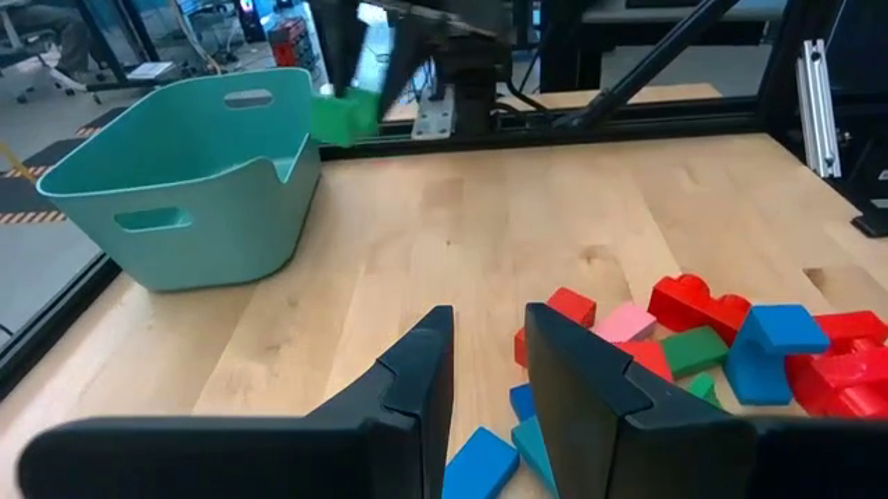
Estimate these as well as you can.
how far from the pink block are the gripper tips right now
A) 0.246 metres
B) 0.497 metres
A
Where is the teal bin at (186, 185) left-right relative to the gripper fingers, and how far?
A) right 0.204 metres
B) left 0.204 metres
B
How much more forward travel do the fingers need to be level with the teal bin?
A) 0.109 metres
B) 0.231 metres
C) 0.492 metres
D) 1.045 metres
B
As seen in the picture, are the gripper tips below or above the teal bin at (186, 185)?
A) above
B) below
B
